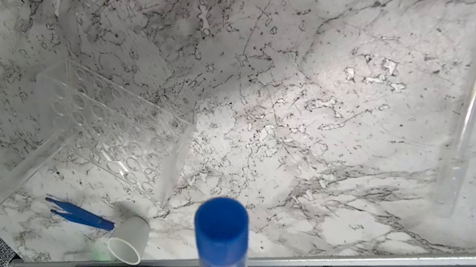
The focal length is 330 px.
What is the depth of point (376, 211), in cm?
26.8
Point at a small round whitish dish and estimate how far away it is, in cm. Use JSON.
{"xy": [129, 236], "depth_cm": 37.6}
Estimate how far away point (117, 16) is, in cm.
25.7
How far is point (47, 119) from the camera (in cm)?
36.0
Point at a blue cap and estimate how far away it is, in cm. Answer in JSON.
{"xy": [222, 215], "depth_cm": 8.9}
